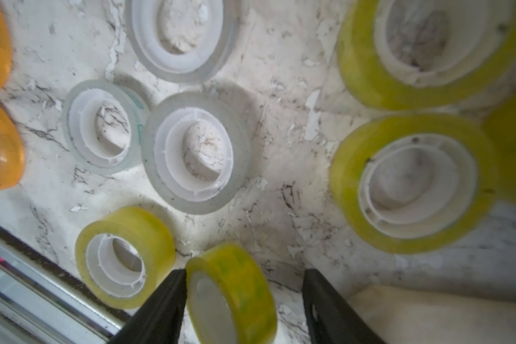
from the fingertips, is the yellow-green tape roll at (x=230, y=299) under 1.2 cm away no
